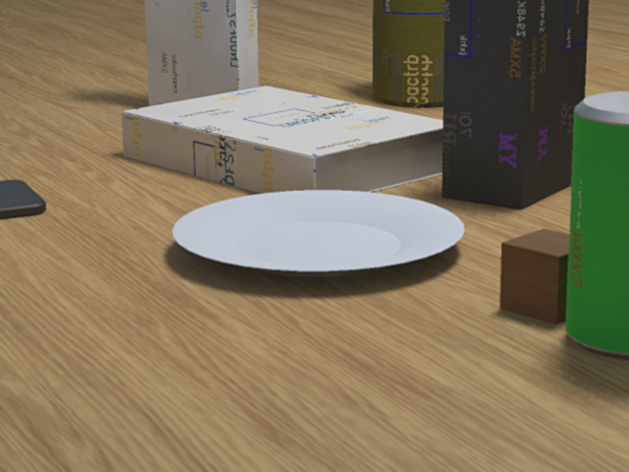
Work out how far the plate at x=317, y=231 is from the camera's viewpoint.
93.5 centimeters

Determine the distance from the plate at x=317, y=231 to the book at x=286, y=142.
12.3 centimeters

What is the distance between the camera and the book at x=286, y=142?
103.9 centimeters

